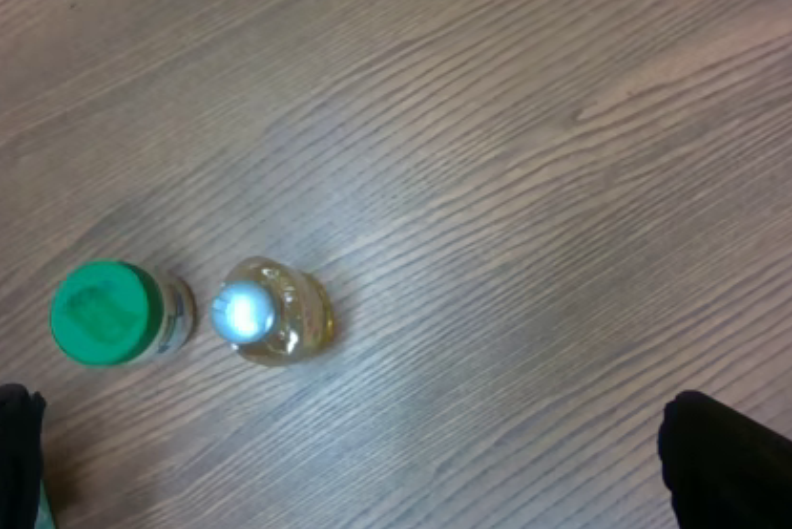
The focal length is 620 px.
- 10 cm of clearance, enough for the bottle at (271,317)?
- yes
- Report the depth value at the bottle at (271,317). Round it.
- It's 37 cm away.
